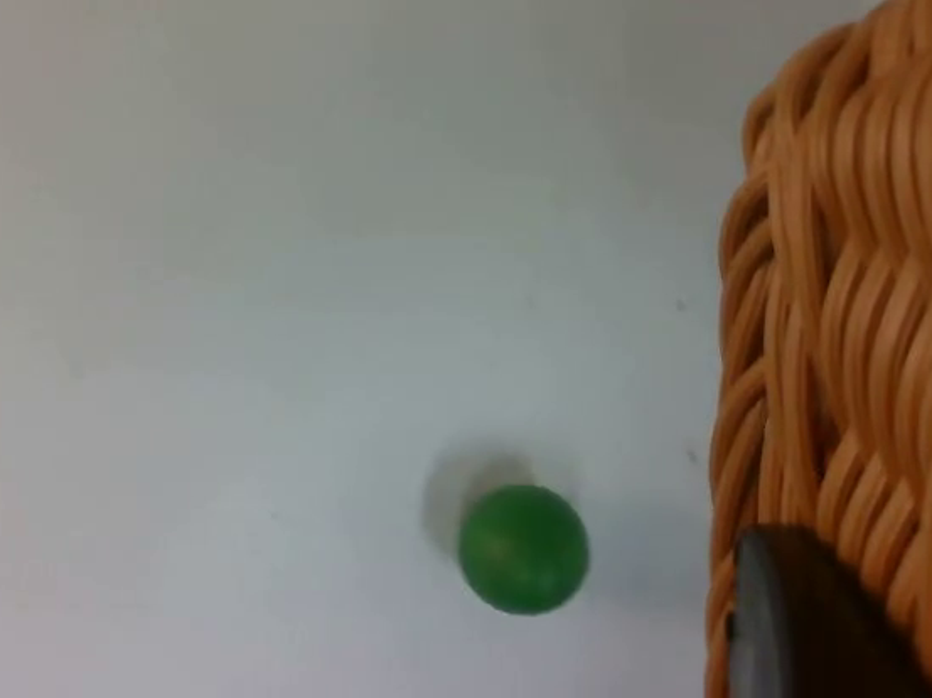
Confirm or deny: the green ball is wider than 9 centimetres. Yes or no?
No.
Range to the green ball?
33.7 centimetres.
